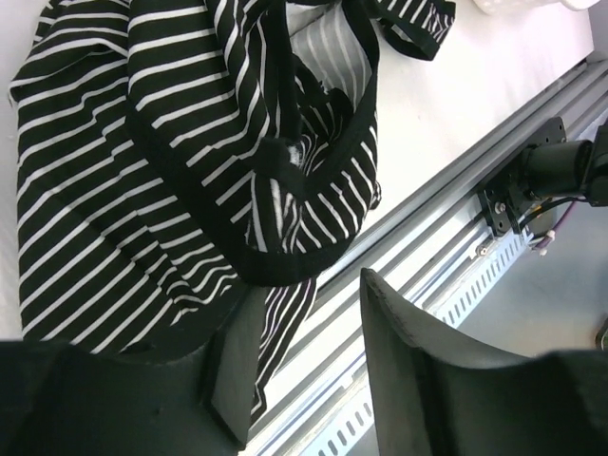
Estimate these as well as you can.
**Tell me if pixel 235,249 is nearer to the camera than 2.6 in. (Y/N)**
N

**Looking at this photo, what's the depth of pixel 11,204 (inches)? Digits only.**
7.4

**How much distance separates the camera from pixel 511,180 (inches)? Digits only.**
16.7

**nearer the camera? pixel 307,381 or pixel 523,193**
pixel 307,381

